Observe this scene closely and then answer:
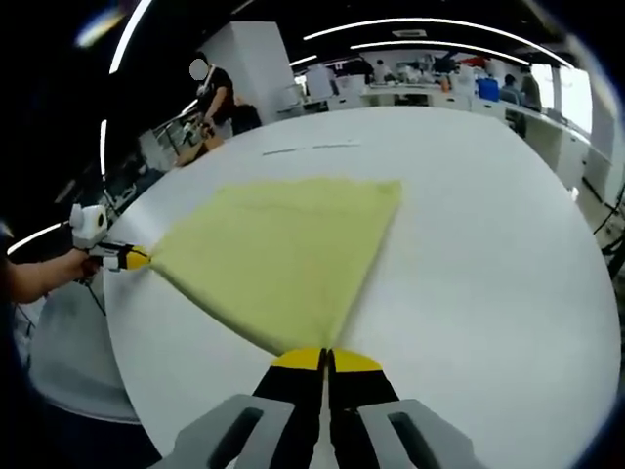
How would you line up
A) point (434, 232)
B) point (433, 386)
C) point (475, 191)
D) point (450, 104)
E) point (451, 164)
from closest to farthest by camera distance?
point (433, 386) → point (434, 232) → point (475, 191) → point (451, 164) → point (450, 104)

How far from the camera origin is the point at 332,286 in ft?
0.520

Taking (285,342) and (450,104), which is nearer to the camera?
(285,342)

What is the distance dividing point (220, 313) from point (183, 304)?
6.9 centimetres

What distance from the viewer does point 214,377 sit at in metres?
0.128

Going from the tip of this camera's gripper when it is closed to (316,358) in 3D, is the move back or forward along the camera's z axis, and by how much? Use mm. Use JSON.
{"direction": "back", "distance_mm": 33}

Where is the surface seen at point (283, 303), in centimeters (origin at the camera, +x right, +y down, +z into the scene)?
(-3.1, 4.2, 15.9)

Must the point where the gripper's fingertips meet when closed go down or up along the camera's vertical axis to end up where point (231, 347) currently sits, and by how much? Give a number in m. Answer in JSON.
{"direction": "down", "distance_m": 0.025}

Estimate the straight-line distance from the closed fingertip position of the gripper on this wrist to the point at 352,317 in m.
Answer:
0.018

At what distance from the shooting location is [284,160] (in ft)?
1.357

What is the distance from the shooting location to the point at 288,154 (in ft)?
1.448

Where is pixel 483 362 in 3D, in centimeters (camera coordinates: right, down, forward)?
(10.4, 7.3, 8.8)

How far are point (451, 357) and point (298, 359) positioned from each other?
0.314 ft

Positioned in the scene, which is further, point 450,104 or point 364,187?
point 450,104

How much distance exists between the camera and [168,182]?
858 millimetres

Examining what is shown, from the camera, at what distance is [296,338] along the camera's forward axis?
0.443 feet

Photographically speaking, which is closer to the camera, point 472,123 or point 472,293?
point 472,293

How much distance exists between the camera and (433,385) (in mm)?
93

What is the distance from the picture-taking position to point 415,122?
1.409 feet

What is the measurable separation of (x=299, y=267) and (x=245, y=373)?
101 mm

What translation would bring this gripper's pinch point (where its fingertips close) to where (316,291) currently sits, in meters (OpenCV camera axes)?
(-0.016, -0.023, 0.031)

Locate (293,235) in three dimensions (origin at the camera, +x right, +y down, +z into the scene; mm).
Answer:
(-31, -15, 215)

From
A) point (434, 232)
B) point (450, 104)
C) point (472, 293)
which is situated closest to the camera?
point (472, 293)

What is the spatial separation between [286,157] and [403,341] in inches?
16.78

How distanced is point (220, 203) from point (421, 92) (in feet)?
7.445

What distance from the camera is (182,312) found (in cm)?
18.5

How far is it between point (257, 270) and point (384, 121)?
530mm
